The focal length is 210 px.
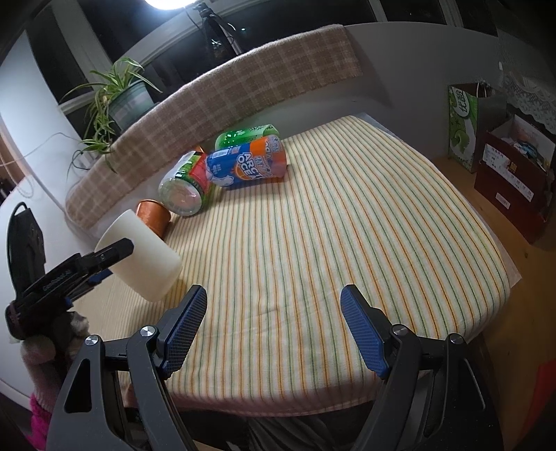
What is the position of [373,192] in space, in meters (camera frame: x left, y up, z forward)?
(-0.112, 0.043, 0.220)

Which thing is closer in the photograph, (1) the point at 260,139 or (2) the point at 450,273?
(2) the point at 450,273

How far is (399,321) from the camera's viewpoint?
0.428 ft

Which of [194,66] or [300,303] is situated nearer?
[300,303]

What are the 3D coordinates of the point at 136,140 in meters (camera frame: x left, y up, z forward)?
(0.311, 0.205, 0.381)

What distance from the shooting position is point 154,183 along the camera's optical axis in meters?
0.474

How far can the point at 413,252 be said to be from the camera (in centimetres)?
15.8

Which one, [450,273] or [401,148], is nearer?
[450,273]

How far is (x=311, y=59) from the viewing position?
31.4 centimetres

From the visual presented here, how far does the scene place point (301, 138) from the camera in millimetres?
372

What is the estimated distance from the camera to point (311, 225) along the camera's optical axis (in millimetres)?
228

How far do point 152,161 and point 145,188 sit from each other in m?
0.087

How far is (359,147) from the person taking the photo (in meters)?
0.282

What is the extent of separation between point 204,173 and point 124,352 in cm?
31.2

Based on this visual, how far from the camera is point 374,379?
4.46 inches

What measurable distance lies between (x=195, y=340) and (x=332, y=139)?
1.142 ft

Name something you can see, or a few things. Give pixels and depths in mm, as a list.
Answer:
- striped cloth [312,243]: 212 mm

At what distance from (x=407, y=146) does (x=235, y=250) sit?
0.890 feet
